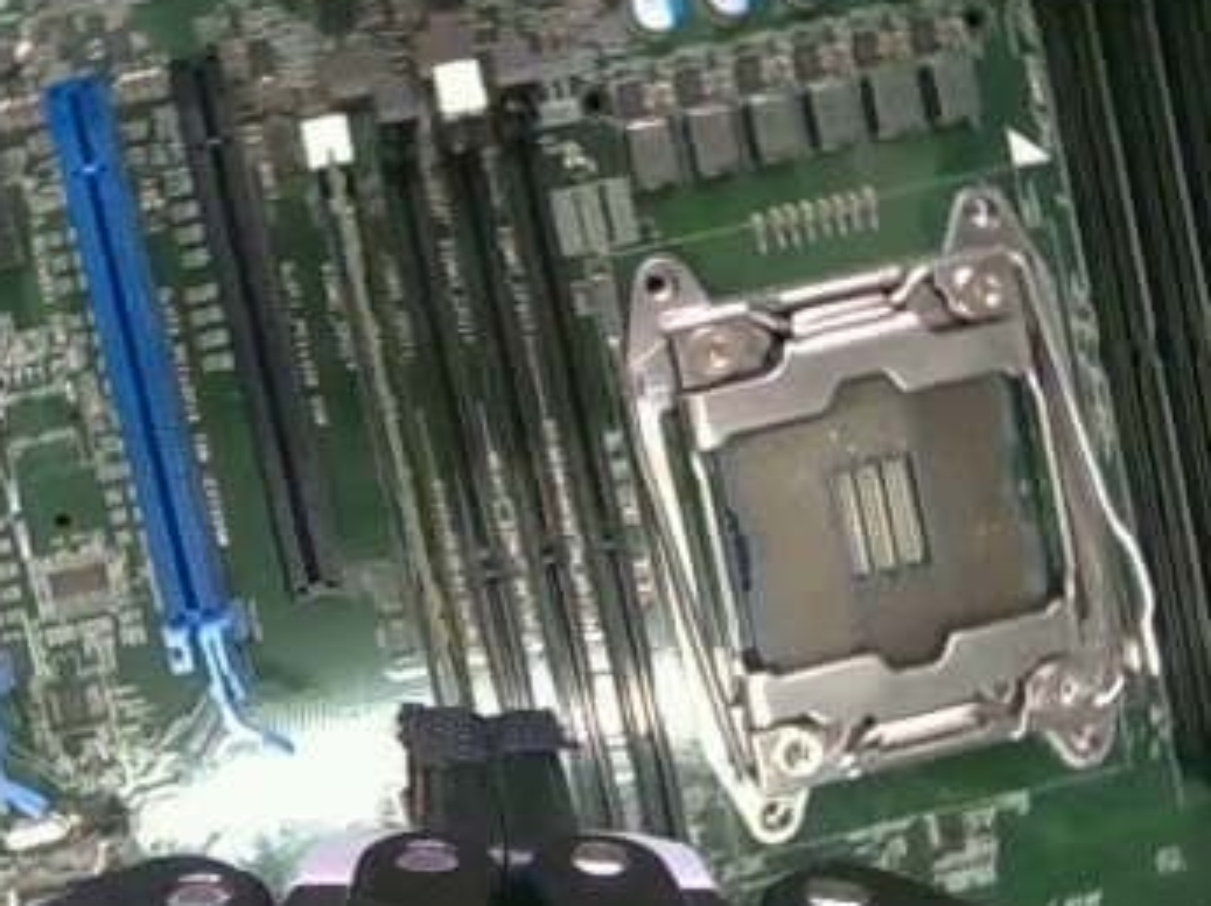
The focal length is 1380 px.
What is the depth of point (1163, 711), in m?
0.24
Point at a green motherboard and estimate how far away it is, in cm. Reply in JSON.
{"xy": [411, 47], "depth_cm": 23.0}
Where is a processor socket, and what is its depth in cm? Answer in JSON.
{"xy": [887, 522], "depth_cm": 23.4}
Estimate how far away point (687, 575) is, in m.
0.23
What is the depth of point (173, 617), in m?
0.22
